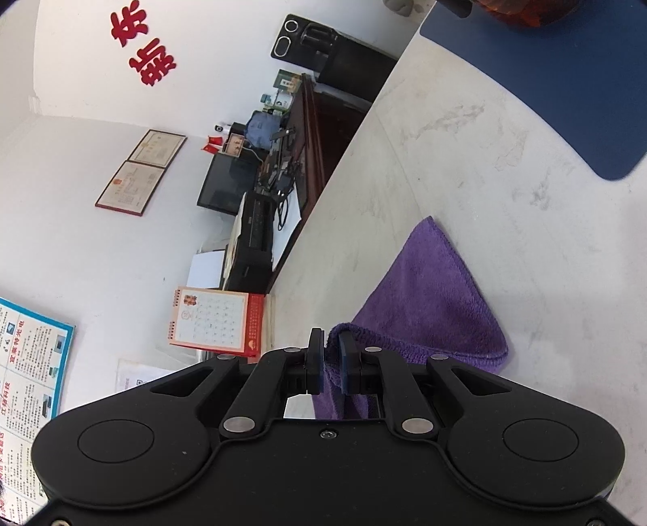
Depth ordering question: the spot at 514,45 in front of the spot at 109,243 relative to the camera?
Answer: yes
What's the depth of the spot at 307,356 in this frame? Reply in plain English.
Answer: It's about 10.1 centimeters away.
Looking at this photo, is the spot at 442,62 farther from the camera than the spot at 369,34?
Answer: no
Which object has the greater depth, the spot at 267,122 or the spot at 494,78? Reply in plain English.
Answer: The spot at 267,122 lies farther out.
